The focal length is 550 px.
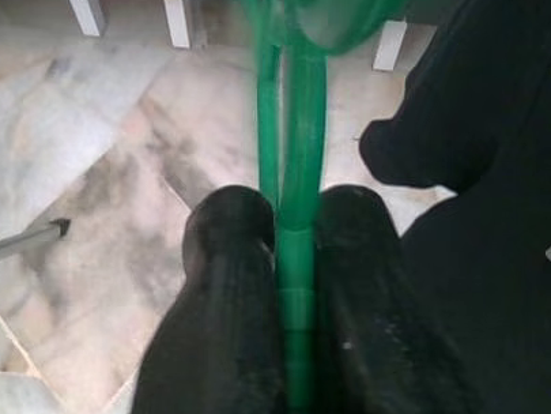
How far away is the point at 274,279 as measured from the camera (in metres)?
0.075

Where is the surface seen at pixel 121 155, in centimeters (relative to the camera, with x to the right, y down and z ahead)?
(-27.7, -9.2, 97.5)

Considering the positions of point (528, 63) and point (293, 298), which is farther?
point (528, 63)

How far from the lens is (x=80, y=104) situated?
1.029 m

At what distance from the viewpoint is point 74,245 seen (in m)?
0.895

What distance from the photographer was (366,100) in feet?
3.382

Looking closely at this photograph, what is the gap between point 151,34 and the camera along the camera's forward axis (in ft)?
3.636

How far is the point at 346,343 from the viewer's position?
0.216 feet

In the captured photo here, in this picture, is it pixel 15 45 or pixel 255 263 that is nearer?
pixel 255 263

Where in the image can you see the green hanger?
(275,142)

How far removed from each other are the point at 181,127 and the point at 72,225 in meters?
0.263

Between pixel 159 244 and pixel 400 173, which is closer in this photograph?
pixel 400 173

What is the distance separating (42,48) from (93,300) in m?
0.565

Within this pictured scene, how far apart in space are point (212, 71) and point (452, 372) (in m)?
1.046

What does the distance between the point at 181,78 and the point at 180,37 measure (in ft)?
0.272

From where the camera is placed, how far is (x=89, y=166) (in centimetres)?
96.5

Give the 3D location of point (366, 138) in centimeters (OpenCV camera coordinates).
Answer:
(6.9, -5.2, 41.7)

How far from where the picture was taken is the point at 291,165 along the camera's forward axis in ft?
0.282
